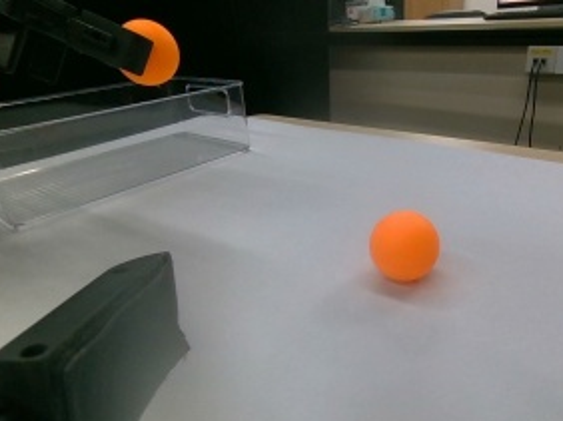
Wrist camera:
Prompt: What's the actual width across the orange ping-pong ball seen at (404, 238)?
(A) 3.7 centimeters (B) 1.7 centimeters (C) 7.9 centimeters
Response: A

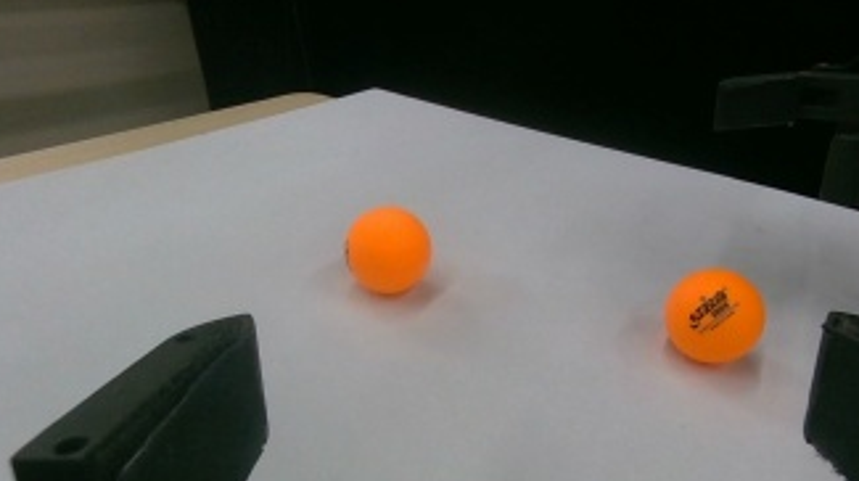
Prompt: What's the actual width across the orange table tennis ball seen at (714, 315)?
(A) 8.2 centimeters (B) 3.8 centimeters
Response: B

